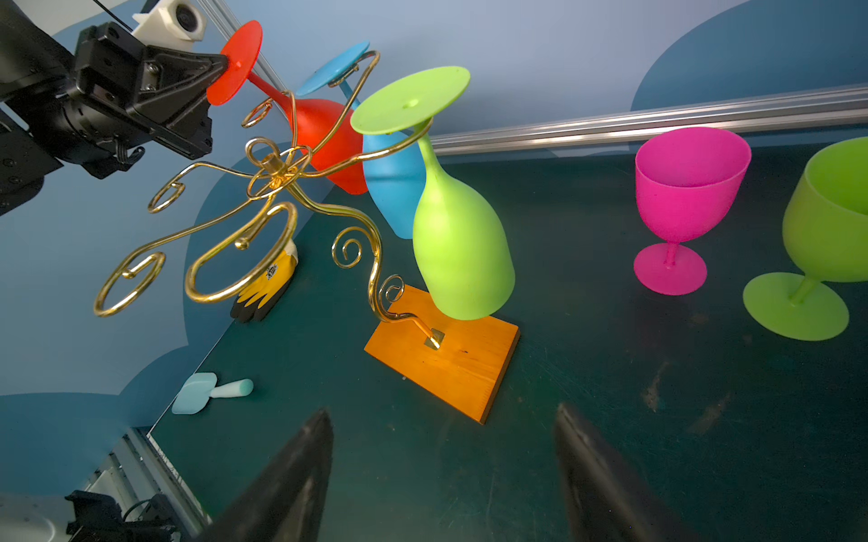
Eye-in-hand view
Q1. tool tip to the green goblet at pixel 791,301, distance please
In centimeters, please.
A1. 43.6

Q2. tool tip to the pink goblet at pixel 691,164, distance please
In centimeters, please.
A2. 37.4

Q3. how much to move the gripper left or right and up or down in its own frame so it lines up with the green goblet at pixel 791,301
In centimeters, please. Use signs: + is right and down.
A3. (37.6, 10.4)

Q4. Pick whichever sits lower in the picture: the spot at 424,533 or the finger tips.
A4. the spot at 424,533

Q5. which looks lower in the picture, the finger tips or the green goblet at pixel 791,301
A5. the finger tips

